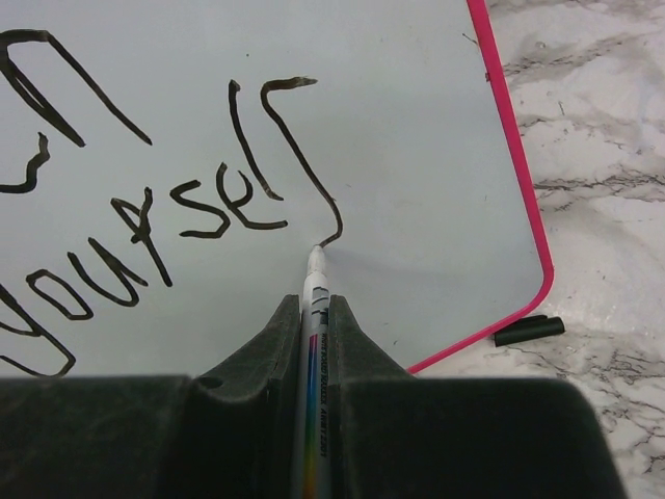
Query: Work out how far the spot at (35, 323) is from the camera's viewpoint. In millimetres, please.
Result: The spot at (35, 323) sits 185 millimetres from the camera.
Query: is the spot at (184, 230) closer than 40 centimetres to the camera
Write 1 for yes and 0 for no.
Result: 1
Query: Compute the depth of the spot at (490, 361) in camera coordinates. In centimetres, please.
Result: The spot at (490, 361) is at a depth of 26.2 centimetres.
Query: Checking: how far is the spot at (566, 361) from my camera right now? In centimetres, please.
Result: The spot at (566, 361) has a depth from the camera of 25.2 centimetres.
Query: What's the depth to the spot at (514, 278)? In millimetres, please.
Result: The spot at (514, 278) lies at roughly 226 millimetres from the camera.
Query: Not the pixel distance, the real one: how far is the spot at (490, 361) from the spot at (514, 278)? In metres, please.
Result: Going straight from the spot at (490, 361) to the spot at (514, 278) covers 0.066 metres.
